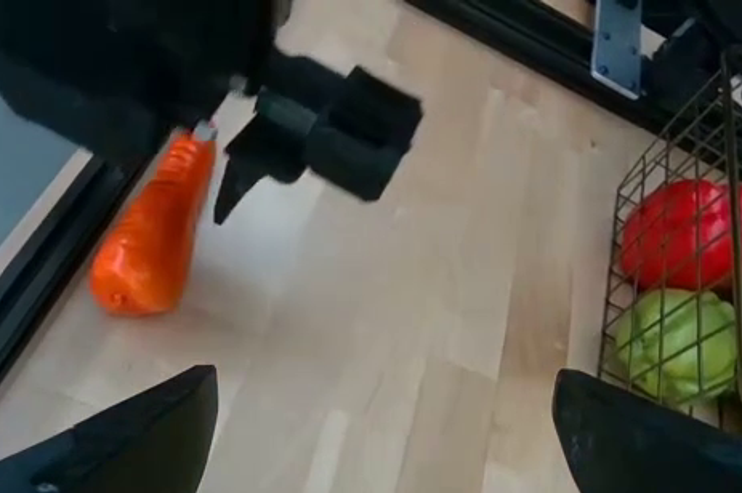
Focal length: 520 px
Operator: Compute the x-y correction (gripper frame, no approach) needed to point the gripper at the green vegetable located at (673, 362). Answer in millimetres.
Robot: right: 183 millimetres / down: 85 millimetres
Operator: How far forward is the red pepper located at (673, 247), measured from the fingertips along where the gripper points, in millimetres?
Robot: 231 millimetres
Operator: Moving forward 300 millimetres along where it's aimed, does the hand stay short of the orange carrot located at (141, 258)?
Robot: no
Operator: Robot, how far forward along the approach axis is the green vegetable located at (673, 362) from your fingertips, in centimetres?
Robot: 17.2 centimetres
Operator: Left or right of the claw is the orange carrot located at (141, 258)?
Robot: left
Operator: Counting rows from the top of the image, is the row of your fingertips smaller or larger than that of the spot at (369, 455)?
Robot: smaller
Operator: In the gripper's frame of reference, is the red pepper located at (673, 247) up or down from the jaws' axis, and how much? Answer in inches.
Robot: down: 1.2 inches
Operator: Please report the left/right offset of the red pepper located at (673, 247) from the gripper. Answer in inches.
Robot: right: 8.1 inches
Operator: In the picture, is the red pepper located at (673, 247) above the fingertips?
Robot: yes
